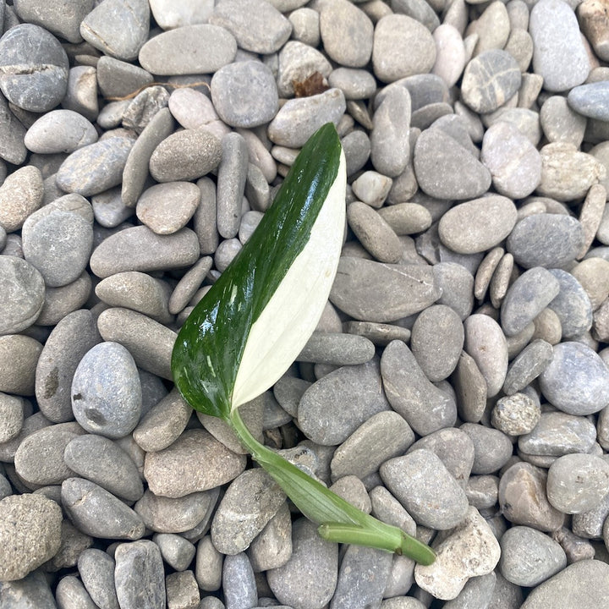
The smooth round stone @ (106, 391) measures 27 millimeters across.
In the real world, the longest dimension of the flat oval stone @ (144, 251) is about 46 millimeters.
The estimated depth of the plant cutting from the camera is 322 millimeters.
The object referred to as the pebble @ (382, 289) is roughly 49 millimeters long.
In reality, the pebble @ (382, 289) is 26 millimeters wide.
In reality, the flat oval stone @ (144, 251) is 19 millimeters wide.
